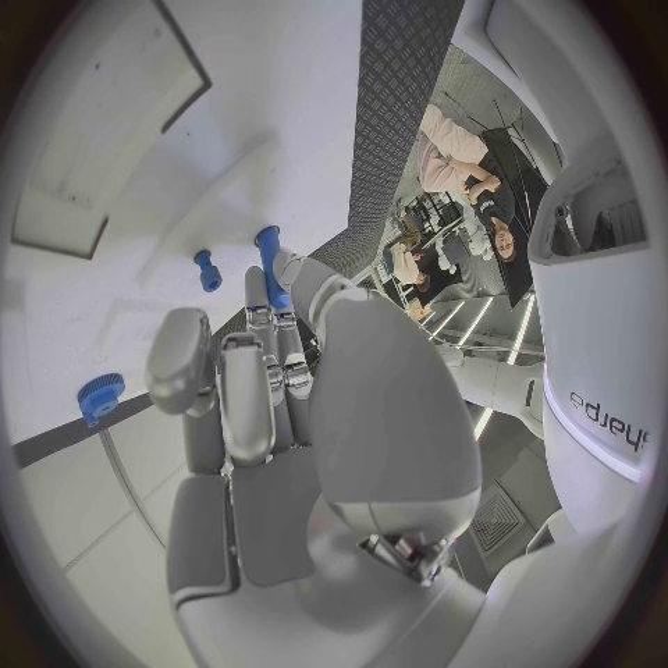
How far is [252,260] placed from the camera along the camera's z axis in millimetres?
154

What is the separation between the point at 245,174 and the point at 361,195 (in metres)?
0.138

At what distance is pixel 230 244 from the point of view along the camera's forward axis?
0.382ft

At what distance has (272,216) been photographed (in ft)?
0.404

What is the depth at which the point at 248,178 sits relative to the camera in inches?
3.29

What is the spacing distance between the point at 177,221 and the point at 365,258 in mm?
436

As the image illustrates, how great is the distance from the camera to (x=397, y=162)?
0.503 feet

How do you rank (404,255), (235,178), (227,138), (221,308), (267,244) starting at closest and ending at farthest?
(227,138) → (235,178) → (267,244) → (221,308) → (404,255)

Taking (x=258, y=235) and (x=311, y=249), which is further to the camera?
(x=311, y=249)

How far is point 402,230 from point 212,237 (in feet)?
7.658

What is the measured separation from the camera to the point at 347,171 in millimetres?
132

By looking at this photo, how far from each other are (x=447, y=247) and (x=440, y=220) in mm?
314

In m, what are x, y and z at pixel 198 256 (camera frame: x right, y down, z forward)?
(-0.083, -0.039, 0.100)

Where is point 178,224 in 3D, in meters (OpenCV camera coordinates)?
(-0.078, -0.045, 0.074)

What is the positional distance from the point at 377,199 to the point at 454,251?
2561mm

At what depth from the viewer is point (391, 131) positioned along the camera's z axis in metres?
0.111

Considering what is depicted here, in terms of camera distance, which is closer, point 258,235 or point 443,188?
point 258,235

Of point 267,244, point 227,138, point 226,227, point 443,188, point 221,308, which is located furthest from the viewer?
point 443,188

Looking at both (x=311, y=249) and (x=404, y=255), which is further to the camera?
(x=404, y=255)

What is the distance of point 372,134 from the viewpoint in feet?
0.353

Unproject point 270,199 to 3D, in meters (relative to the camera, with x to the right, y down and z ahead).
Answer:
(-0.038, -0.070, 0.109)

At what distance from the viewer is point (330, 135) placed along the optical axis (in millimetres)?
91

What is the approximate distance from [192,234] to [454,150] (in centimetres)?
144.9
